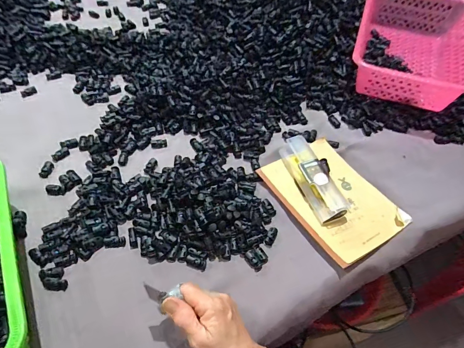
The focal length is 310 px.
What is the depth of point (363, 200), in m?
0.497
